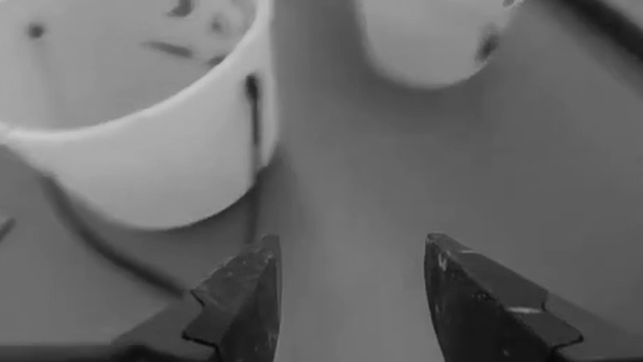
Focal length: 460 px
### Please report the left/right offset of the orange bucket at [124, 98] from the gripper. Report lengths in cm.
Left 16 centimeters.

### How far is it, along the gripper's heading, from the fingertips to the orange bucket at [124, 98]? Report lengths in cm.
28 centimeters.

